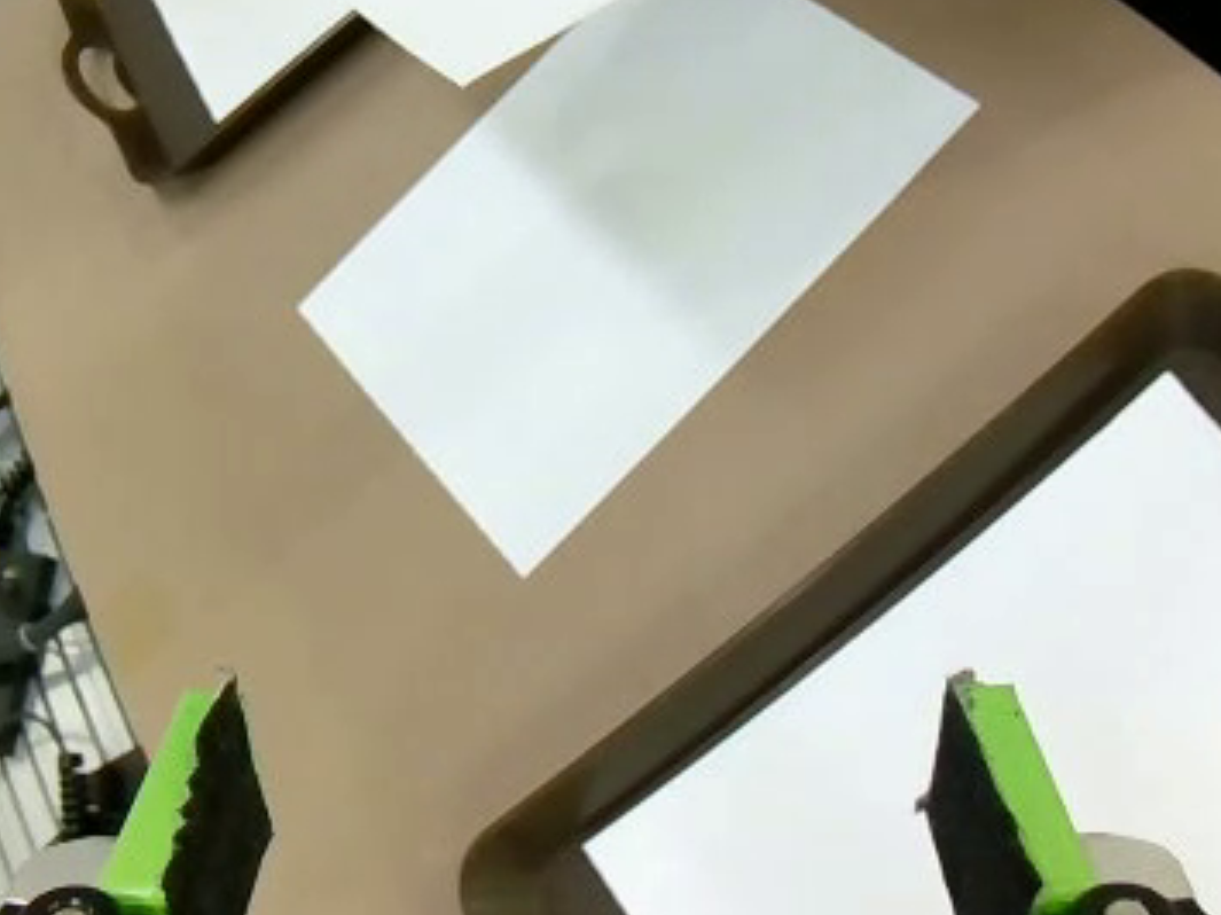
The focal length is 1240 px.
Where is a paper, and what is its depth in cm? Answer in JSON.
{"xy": [703, 146], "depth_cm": 58.7}
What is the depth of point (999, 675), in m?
0.44
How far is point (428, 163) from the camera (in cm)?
65.2
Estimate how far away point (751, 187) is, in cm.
56.9
